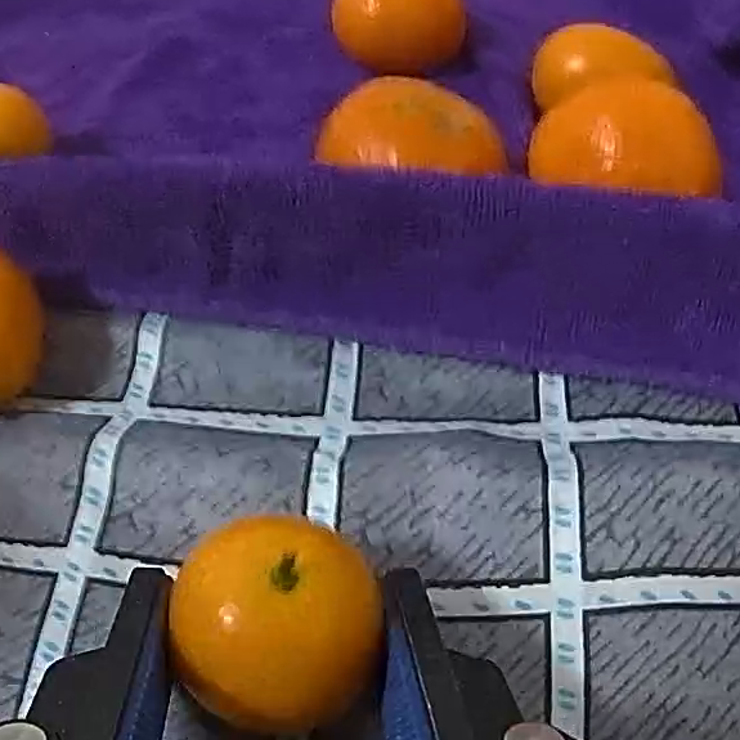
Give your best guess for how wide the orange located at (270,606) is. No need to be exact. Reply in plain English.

About 3 cm across.

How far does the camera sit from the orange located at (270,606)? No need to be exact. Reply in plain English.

The orange located at (270,606) sits about 10 cm away.

